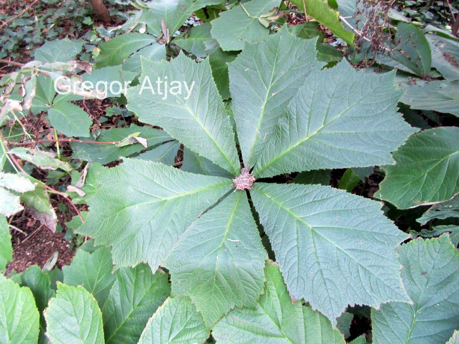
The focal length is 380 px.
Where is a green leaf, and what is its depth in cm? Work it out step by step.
Location: (337, 124)
Opposite edges: (256, 165), (399, 97)
Apparent span = √((399 − 256)² + (165 − 97)²) = 158 px
Physical span ≈ 20.9 cm
Distance from the camera = focal length × physical span ÷ apparent span = 380 × 20.9 ÷ 158 = 50.3 cm
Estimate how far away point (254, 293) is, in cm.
46.4
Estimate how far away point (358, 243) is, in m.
0.438
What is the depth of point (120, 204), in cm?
49.0
